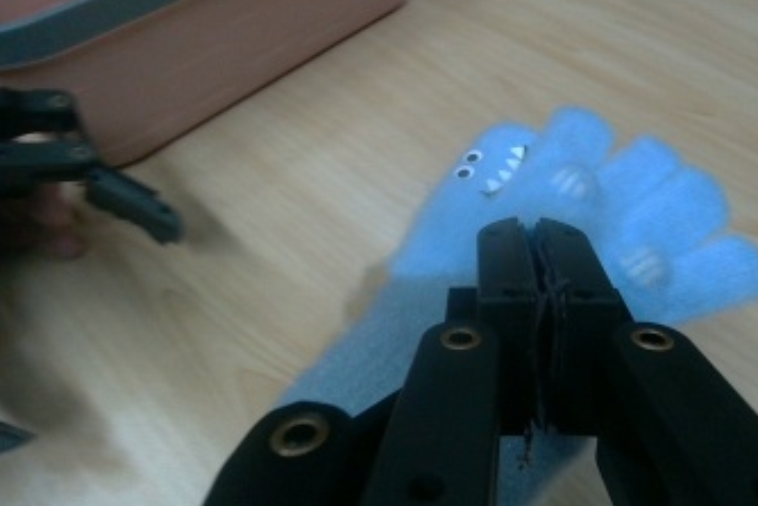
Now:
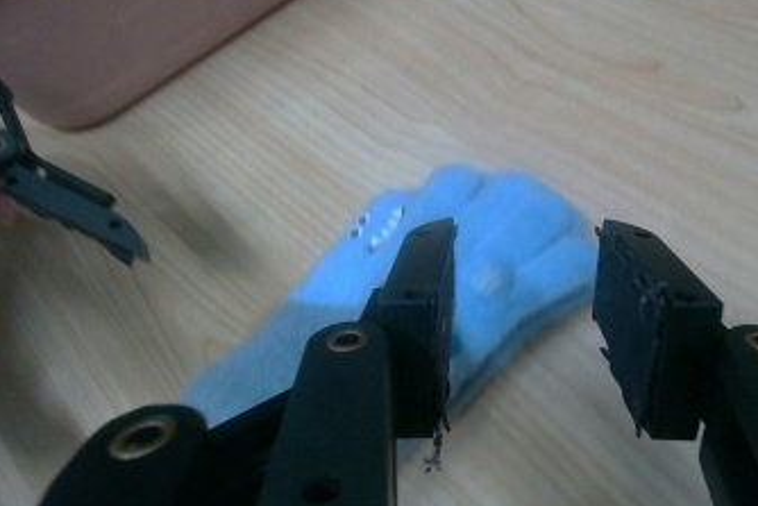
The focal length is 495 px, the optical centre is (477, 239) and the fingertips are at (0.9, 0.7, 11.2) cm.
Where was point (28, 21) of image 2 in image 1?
[90, 77]
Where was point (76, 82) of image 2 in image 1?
[117, 127]
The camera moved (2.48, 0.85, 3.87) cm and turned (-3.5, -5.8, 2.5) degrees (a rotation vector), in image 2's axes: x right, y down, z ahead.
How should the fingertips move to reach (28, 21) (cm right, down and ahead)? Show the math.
Same point in image 1: (90, 77)
Lens distortion: small
Corrected for the turn = (90, 77) rotated by (3.5, 5.8, -2.5) degrees = (152, 71)
Parallax in x = 152 - 28 = 124 px
Pixels from centre = 152 - 477 = -325 px
Depth = (focal length * move right - pixels from centre * move ahead) / parallax = (495 * 2.48 - (-325) * 3.87) / 124 = (1227.6 - (-1257.75)) / 124 = 2485.35 / 124 = 20.0 cm
Right of the camera ~ -18.3 cm
Down from the camera ~ -8.9 cm
Offset = (right, down, depth) - fingertips = (-18.3, -8.9, 20.0) - (0.9, 0.7, 11.2) = (-19.2, -9.6, 8.8) cm
Between the fingers? no
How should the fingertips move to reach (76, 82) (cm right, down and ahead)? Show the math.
Same point in image 1: (117, 127)
Lens distortion: small
Corrected for the turn = (117, 127) rotated by (3.5, 5.8, -2.5) degrees = (179, 117)
Parallax in x = 179 - 76 = 103 px
Pixels from centre = 179 - 477 = -298 px
Depth = (focal length * move right - pixels from centre * move ahead) / parallax = (495 * 2.48 - (-298) * 3.87) / 103 = (1227.6 - (-1153.26)) / 103 = 2380.86 / 103 = 23.1 cm
Right of the camera ~ -19.0 cm
Down from the camera ~ -7.4 cm
Offset = (right, down, depth) - fingertips = (-19.0, -7.4, 23.1) - (0.9, 0.7, 11.2) = (-19.9, -8.1, 11.9) cm
Between the fingers? no
